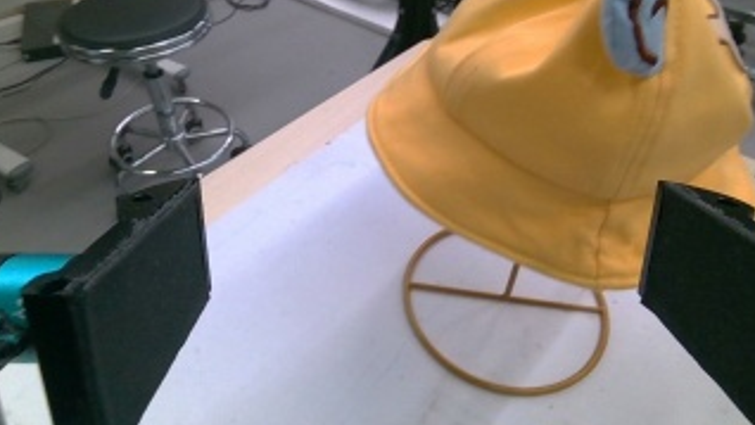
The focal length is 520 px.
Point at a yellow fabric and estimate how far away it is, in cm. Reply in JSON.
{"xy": [528, 138], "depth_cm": 21.8}
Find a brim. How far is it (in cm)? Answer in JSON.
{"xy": [573, 236], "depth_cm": 22.8}
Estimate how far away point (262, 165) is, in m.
0.537
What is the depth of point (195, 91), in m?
1.748
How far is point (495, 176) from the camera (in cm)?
23.6
